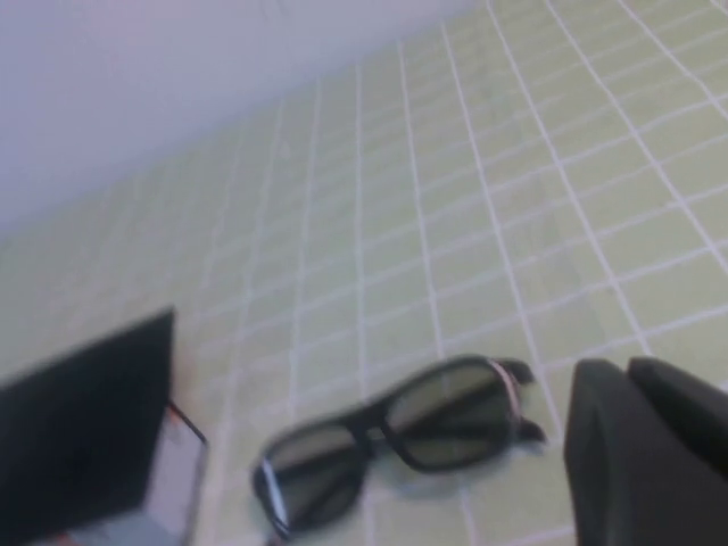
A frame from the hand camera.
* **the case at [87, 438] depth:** 387 millimeters
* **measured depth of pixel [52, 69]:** 764 millimeters
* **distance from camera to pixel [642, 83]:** 494 millimeters
